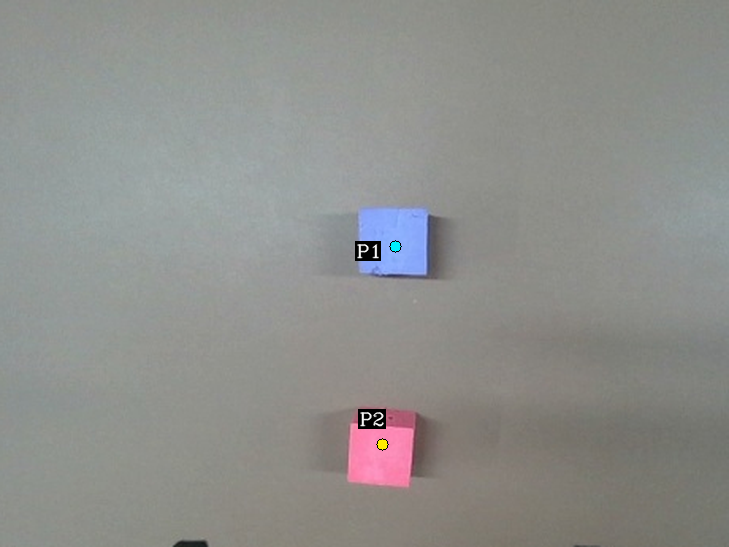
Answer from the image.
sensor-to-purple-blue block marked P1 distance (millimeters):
552
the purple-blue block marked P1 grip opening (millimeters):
65
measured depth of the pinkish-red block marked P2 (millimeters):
581
